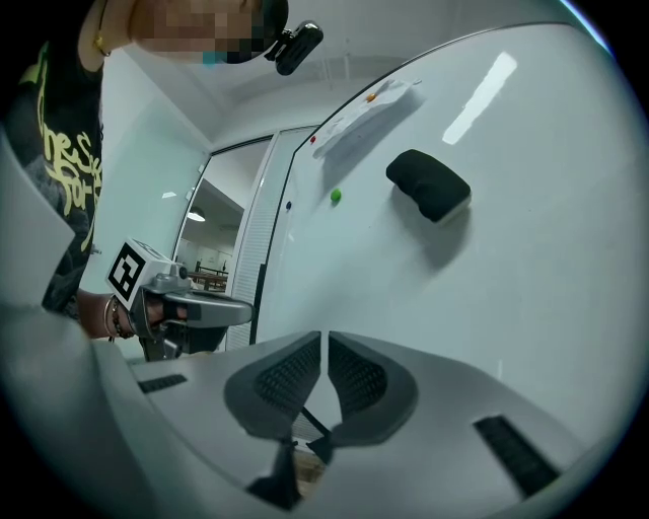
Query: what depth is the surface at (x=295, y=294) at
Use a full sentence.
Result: The camera is separated from the surface at (x=295, y=294) by 32.2 cm.
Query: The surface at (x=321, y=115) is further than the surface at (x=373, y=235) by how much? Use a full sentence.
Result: Seen from the camera, the surface at (x=321, y=115) lies further off than the surface at (x=373, y=235) by about 90.2 cm.
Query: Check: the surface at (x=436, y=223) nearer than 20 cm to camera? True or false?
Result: true
